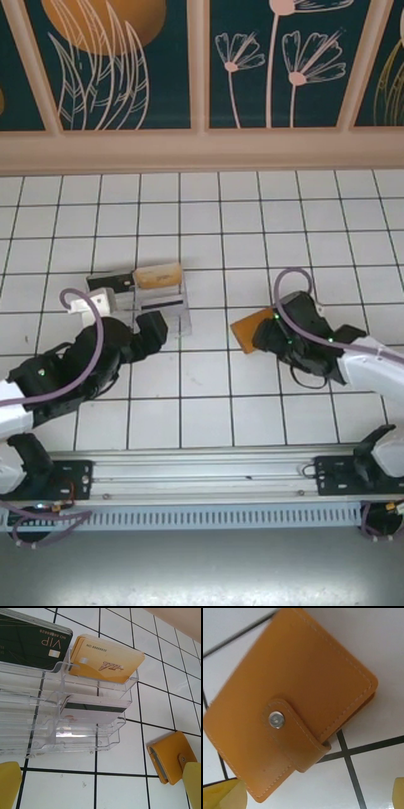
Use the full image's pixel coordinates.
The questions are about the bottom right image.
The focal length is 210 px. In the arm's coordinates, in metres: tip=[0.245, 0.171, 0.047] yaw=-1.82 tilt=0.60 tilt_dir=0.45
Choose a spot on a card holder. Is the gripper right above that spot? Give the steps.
Card holder: at (289, 721)
Where the gripper would land: (342, 768)
Offset right in the picture ≈ -0.022 m
Offset up in the picture ≈ 0.029 m
Picture right, in the arm's axes = (cos(yaw), sin(yaw)) = (cos(-1.82), sin(-1.82)) = (-0.247, -0.969)
Picture up, in the arm's axes = (-sin(yaw), cos(yaw)) = (0.969, -0.247)
Move = offset right · picture right + offset up · picture up = -0.022 · (-0.247, -0.969) + 0.029 · (0.969, -0.247) = (0.034, 0.014) m
New position = tip + move = (0.245, 0.171) + (0.034, 0.014) = (0.279, 0.185) m
Distance to move = √(0.034² + 0.014²) = 0.037 m
Lined up (within 0.02 m)? 0.037 ≥ 0.02, so no
